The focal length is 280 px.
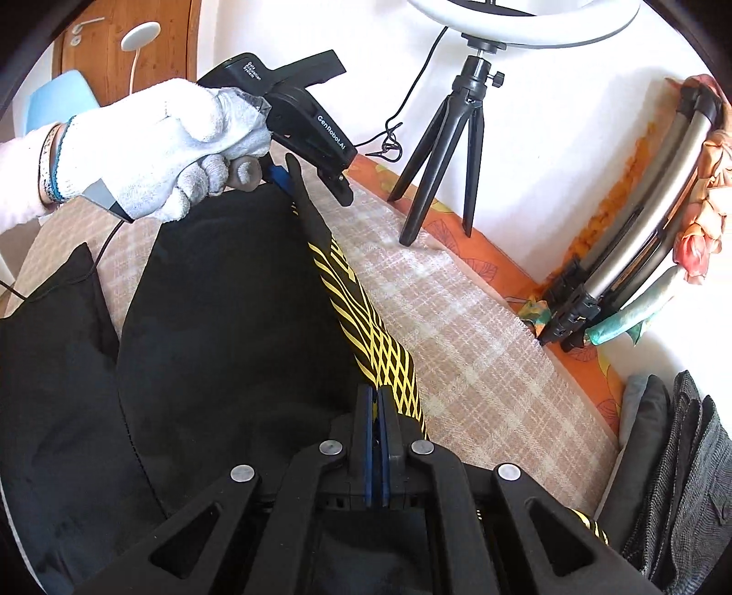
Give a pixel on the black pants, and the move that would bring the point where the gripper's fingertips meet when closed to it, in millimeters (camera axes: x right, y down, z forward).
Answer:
[219,330], offset (-103, -27, 44)

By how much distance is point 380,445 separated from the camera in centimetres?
8.5

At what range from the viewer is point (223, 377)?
15.1cm

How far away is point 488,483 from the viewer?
0.065m

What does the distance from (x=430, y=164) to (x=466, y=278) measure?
0.372 feet

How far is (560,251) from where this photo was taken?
0.249 metres

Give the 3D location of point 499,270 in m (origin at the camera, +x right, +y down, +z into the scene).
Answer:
(0.144, -0.051, 0.286)

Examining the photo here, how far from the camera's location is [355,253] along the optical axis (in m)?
0.250

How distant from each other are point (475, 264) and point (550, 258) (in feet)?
0.300

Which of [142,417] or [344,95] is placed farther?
[344,95]

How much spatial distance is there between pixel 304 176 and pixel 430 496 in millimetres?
368

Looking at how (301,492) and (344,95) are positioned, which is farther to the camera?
(344,95)

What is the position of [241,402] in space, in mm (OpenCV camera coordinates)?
(-72, 49, 144)

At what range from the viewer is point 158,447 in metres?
0.111

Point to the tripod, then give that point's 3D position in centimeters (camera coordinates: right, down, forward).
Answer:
(439, 165), at (6.5, -13.9, 22.6)

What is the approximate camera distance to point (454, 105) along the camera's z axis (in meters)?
0.193

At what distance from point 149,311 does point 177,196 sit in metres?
0.092

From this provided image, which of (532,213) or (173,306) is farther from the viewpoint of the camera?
(532,213)

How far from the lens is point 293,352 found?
0.175 m
